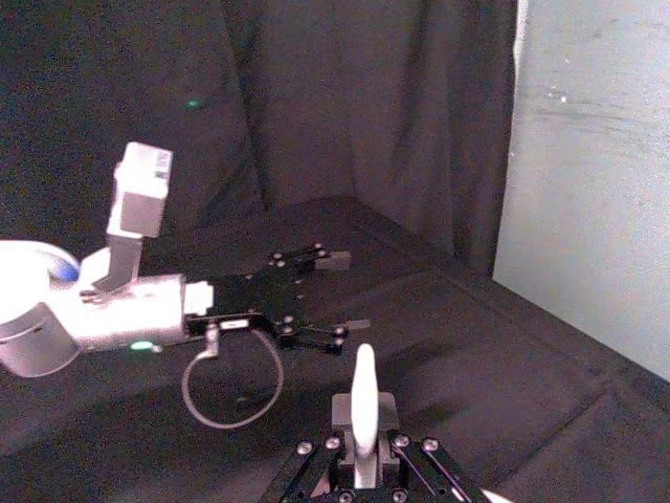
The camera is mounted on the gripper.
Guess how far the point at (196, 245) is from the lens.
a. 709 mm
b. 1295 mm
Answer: a
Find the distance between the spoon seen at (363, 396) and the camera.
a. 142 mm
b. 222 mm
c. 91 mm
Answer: a
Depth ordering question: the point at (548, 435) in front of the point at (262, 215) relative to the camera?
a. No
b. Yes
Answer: b
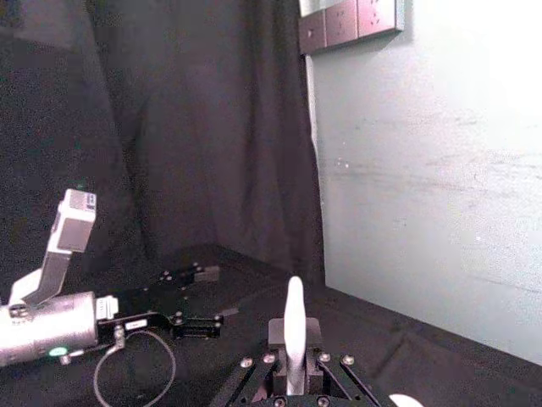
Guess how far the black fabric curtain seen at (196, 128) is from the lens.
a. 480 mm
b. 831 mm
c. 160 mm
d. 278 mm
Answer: b
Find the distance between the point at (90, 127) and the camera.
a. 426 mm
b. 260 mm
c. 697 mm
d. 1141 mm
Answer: c
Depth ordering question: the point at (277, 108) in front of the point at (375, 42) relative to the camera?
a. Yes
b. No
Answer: b
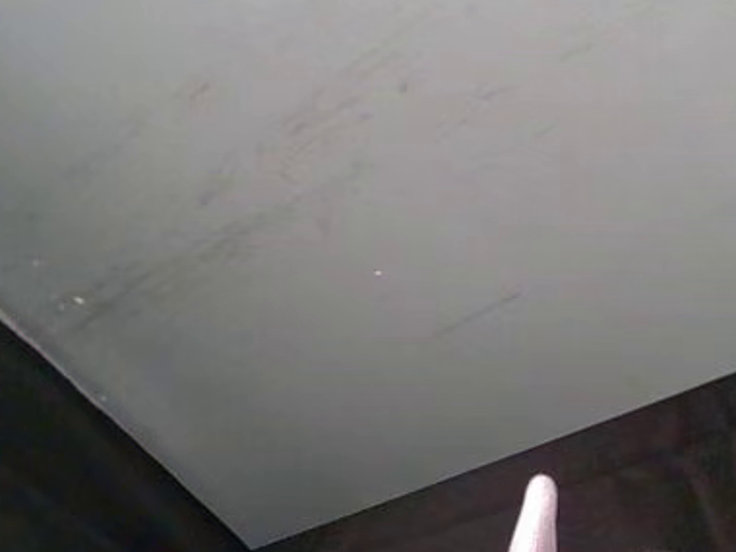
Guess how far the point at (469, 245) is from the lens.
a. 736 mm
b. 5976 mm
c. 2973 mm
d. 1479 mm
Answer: a
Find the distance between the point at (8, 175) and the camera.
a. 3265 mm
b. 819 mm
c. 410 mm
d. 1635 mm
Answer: b
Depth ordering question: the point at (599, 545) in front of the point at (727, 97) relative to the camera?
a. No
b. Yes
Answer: b
